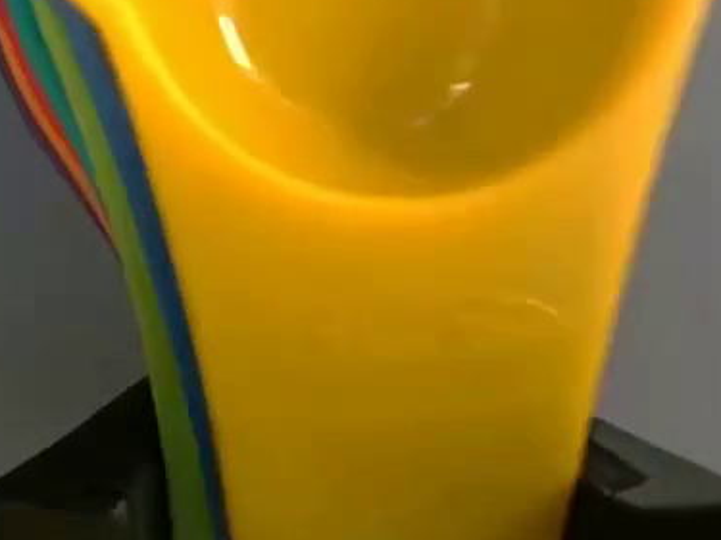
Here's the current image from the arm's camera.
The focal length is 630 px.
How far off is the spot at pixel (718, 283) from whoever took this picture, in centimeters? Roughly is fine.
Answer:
13 centimeters.
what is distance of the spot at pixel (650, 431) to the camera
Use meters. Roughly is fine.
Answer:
0.13 meters.
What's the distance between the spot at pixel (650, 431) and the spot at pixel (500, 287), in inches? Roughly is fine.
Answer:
3 inches.
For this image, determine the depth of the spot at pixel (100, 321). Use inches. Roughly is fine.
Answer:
4 inches.
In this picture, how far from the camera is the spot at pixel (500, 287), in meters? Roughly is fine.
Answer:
0.06 meters.
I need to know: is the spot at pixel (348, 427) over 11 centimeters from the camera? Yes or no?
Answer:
No.
